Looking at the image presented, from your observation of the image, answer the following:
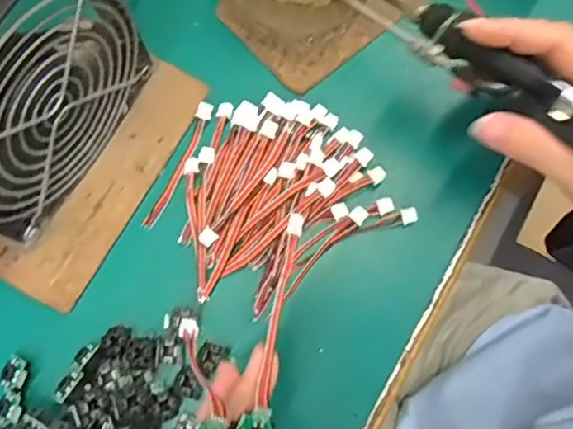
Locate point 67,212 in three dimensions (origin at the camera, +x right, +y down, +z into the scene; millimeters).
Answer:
(-118, -2, 297)

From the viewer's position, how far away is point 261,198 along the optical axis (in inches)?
11.57

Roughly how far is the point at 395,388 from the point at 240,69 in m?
0.191

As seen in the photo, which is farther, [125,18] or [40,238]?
[40,238]

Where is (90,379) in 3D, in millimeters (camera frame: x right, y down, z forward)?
(-95, 79, 273)

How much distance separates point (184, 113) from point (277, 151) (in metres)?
0.059

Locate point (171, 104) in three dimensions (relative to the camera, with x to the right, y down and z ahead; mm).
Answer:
(-65, -63, 311)

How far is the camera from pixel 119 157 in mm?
303

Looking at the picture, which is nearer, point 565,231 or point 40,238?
point 40,238

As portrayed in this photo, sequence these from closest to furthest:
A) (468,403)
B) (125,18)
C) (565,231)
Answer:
(125,18)
(565,231)
(468,403)

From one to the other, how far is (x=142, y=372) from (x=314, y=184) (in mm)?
126

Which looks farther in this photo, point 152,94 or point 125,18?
point 152,94

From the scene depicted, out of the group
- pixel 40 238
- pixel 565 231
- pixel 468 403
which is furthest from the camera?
pixel 468 403

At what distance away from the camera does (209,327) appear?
0.971ft

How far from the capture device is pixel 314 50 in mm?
320

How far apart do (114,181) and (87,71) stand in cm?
6.8

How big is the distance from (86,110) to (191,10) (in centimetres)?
10.4

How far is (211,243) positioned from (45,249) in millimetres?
87

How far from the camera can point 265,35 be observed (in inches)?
12.62

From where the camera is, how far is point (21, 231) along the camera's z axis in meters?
0.279

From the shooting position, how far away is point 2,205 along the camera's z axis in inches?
9.61

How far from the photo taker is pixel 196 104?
1.018 ft

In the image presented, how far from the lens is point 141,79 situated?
30.7cm
